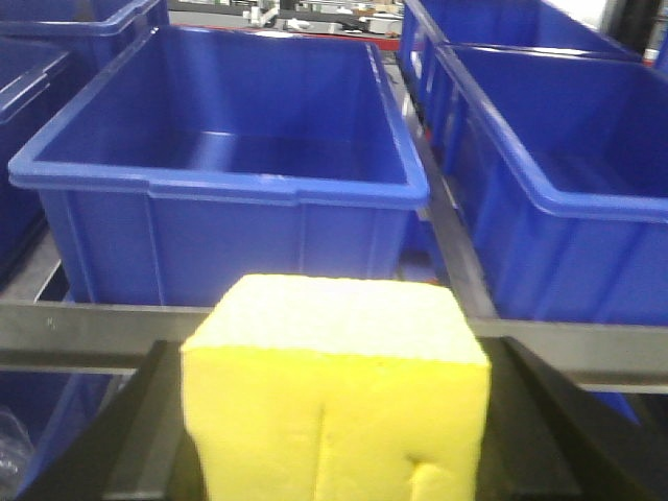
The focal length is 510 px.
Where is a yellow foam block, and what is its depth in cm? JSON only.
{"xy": [334, 401], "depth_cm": 8.1}
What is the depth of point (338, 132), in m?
0.907
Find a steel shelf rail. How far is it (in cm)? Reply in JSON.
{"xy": [63, 334], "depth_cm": 52.4}
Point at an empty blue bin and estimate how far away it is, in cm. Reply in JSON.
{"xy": [220, 183], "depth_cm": 43.7}
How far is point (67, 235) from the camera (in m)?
0.468
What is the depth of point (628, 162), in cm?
83.0
